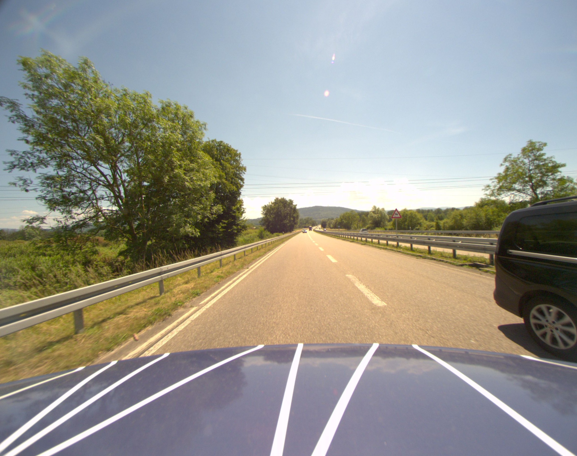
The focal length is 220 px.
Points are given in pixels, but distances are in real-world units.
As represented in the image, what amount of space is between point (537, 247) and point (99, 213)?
1470 cm

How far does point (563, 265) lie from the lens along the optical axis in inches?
92.0

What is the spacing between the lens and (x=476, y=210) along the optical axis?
113 feet

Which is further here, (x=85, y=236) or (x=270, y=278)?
(x=85, y=236)

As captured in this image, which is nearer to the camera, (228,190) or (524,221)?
(524,221)

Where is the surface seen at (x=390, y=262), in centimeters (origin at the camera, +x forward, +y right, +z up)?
(1047, 495, -165)

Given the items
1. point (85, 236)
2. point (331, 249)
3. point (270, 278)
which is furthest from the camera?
point (331, 249)

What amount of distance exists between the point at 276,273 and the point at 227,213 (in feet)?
40.6

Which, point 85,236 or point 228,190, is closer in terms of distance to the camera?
point 85,236

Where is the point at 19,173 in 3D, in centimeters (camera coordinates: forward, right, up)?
(840, -941, 190)

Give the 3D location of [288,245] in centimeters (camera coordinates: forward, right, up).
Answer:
(2315, 1, -190)

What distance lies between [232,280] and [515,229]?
7.17 meters

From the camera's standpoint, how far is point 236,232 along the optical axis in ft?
64.1

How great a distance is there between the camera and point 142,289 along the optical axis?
4814 mm

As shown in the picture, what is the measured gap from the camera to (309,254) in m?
14.6

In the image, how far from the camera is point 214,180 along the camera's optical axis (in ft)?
49.8

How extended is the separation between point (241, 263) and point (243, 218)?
34.3 feet

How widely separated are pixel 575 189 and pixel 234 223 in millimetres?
35564

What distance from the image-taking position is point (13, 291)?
47.9 ft

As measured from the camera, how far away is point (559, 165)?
23.6 metres

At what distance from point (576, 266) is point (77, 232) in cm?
1513

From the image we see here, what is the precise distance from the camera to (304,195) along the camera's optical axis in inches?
1830

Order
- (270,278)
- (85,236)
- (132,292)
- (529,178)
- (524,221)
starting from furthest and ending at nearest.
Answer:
1. (529,178)
2. (85,236)
3. (270,278)
4. (132,292)
5. (524,221)
